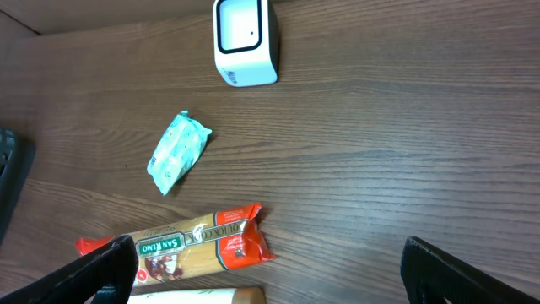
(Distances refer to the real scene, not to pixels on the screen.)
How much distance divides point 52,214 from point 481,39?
77.5 centimetres

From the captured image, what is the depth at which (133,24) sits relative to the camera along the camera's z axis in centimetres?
61.4

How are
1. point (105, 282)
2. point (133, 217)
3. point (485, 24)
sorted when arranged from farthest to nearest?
point (133, 217), point (485, 24), point (105, 282)

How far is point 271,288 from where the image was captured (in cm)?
35.5

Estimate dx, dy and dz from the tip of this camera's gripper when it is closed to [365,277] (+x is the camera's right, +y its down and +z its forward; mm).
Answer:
(116, 114, 225)

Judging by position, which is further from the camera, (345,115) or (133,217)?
(133,217)

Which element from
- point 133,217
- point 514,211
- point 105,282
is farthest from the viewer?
point 133,217

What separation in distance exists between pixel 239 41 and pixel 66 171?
17.91 inches

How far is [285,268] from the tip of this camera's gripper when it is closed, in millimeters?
287

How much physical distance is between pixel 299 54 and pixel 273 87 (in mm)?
67

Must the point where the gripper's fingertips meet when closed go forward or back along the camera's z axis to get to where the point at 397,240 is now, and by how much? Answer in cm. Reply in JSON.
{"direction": "forward", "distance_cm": 22.4}

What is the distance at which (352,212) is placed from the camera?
34.5 cm

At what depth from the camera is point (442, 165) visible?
1.061 ft

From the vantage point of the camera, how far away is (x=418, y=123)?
345mm

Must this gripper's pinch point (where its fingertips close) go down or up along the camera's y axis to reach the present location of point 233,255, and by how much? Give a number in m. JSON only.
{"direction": "down", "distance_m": 0.097}

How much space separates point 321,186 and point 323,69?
0.579ft

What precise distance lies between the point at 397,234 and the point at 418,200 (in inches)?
1.86

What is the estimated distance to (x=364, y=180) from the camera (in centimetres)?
35.0

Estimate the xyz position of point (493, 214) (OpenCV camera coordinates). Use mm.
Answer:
(244, 70, 294)

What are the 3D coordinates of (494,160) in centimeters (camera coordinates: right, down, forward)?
(25.6, 1.1, 30.6)

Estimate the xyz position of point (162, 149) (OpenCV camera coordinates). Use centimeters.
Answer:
(-17.2, -0.3, 44.8)

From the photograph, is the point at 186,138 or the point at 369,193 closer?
the point at 369,193

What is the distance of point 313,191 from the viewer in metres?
0.370

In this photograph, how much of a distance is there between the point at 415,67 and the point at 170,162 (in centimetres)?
38.2

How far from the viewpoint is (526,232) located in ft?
0.919

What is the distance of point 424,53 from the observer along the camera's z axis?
366 mm

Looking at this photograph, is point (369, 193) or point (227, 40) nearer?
point (369, 193)
